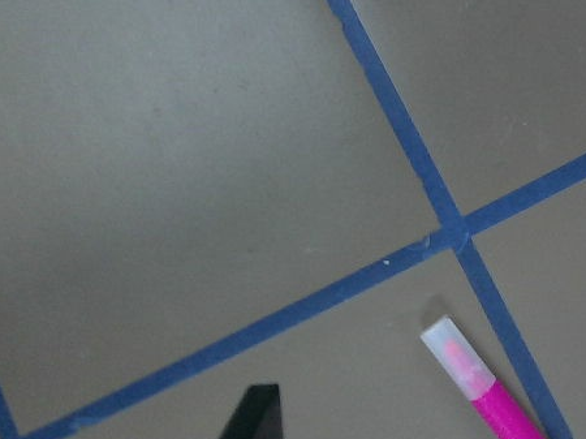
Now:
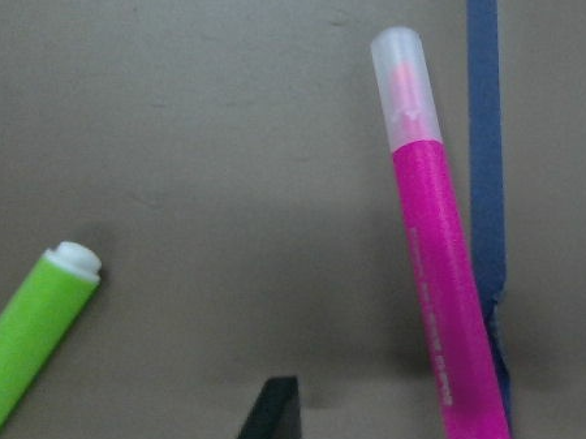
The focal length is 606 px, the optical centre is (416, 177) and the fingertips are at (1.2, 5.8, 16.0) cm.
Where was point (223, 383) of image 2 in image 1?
out of view
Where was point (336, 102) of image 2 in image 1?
[419, 380]
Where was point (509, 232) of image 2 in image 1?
[562, 407]
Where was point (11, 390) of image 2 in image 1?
out of view
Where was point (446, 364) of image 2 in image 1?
out of view
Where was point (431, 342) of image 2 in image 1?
out of view
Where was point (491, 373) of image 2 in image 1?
out of view
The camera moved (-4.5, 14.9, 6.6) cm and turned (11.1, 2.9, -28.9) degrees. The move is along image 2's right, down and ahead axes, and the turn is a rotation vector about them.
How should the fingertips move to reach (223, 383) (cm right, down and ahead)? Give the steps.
In image 1: out of view, so can't triangulate
Depth by eye: about 16.5 cm
Right of the camera = (x - centre x) * depth / focal length = (223 - 416) * 16.5 / 606 = -5.3 cm
Down from the camera = (y - centre y) * depth / focal length = (383 - 177) * 16.5 / 606 = 5.6 cm
Offset = (right, down, depth) - fingertips = (-5.3, 5.6, 16.5) - (1.2, 5.8, 16.0) = (-6.5, -0.2, 0.5) cm
Between the fingers? no
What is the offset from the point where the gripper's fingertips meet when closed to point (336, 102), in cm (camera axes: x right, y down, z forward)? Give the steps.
In image 1: (419, 380)
Lens distortion: small
Without the rotation = (419, 380) rotated by (-11.1, -2.9, 28.9) degrees = (250, 483)
Disparity in y = 483 - 102 = 381 px
Pixels from centre = 483 - 177 = 306 px
Depth = (focal length * move down - pixels from centre * move ahead) / disparity = (606 * 14.9 - 306 * 6.6) / 381 = (9029.4 - 2019.6) / 381 = 7009.8 / 381 = 18.4 cm
Right of the camera = (x - centre x) * depth / focal length = (336 - 416) * 18.4 / 606 = -2.4 cm
Down from the camera = (y - centre y) * depth / focal length = (102 - 177) * 18.4 / 606 = -2.3 cm
Offset = (right, down, depth) - fingertips = (-2.4, -2.3, 18.4) - (1.2, 5.8, 16.0) = (-3.6, -8.1, 2.4) cm
Between the fingers? no
